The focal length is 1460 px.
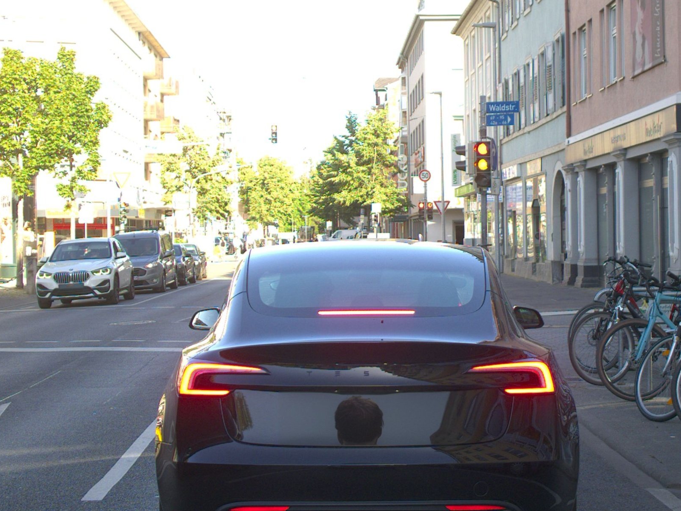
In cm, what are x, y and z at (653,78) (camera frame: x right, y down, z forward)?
(658, -370, 3053)

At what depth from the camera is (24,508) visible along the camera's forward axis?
8.10 metres

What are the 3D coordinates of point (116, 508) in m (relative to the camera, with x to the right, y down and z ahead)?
(-1.23, 1.38, 8.05)

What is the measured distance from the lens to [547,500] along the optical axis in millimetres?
5690

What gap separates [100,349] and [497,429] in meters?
13.6

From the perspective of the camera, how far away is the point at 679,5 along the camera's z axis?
2807 cm

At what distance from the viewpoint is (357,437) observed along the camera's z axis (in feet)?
18.7

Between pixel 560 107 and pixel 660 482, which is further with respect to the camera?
pixel 560 107

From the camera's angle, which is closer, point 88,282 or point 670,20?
point 670,20

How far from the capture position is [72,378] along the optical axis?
15.4 m

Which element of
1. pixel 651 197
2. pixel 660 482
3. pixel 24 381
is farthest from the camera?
pixel 651 197

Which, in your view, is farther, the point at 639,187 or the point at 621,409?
the point at 639,187

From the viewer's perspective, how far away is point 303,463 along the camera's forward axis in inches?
226

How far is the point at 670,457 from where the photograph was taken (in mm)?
9730

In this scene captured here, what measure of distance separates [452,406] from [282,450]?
2.36 ft

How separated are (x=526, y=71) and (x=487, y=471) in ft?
151

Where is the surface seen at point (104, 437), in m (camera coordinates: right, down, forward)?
(-1.74, 1.33, 10.77)

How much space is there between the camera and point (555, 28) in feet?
146

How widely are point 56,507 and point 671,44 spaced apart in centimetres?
2274

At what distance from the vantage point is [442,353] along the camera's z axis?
5722 millimetres

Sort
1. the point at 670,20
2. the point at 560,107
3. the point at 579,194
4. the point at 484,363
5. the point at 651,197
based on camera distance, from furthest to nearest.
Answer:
the point at 560,107
the point at 579,194
the point at 651,197
the point at 670,20
the point at 484,363

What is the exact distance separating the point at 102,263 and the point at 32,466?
24361mm

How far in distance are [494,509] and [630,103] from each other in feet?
93.1
